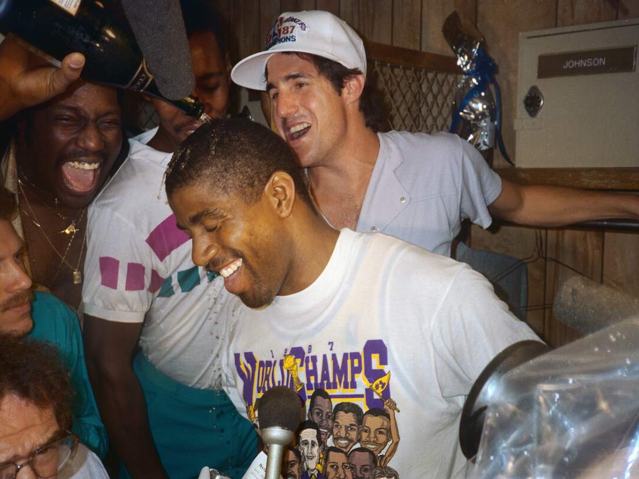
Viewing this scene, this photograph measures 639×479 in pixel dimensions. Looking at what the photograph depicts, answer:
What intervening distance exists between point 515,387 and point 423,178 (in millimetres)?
787

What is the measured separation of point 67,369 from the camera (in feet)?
3.14

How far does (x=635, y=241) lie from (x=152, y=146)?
121cm

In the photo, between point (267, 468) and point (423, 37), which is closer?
point (267, 468)

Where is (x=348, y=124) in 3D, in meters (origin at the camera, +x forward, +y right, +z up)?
(1.29, 0.06, 0.24)

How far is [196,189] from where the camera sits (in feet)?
3.17

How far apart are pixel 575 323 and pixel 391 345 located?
28 centimetres

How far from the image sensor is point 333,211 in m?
1.29

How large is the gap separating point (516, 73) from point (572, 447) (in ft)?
4.32

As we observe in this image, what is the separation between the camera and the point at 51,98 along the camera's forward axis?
3.02 ft

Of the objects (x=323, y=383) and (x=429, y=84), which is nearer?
(x=323, y=383)

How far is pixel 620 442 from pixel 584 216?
92cm

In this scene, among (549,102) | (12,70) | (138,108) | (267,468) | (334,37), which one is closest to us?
(267,468)

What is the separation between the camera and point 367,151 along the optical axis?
133cm

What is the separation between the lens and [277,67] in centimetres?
120

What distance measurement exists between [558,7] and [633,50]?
257 millimetres

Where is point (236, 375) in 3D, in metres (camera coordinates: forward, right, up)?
(1.10, -0.15, -0.24)

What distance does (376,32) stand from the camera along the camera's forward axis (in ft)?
4.97

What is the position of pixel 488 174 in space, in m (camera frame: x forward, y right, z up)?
(1.40, 0.38, 0.15)

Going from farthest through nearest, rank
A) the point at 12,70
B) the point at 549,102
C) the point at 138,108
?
1. the point at 549,102
2. the point at 138,108
3. the point at 12,70

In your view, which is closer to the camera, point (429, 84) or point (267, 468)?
point (267, 468)

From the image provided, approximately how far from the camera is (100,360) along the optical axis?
1.02 metres

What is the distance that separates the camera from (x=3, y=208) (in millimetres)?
883
